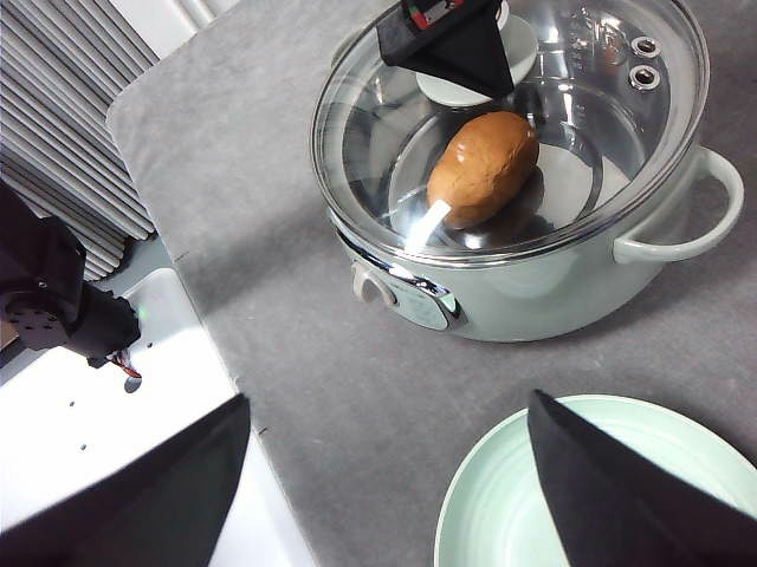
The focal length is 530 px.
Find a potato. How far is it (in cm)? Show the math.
Position in the image: (487, 162)
Edges: (447, 202), (527, 123)
Size in pixels = √((527 - 447)² + (202 - 123)²) = 112 px
Real size ≈ 7.8 cm
Depth = focal length · real size / size in pixels = 530 · 7.8 / 112 = 36.9 cm
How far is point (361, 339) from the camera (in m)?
0.445
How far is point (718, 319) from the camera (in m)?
0.363
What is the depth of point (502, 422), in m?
0.353
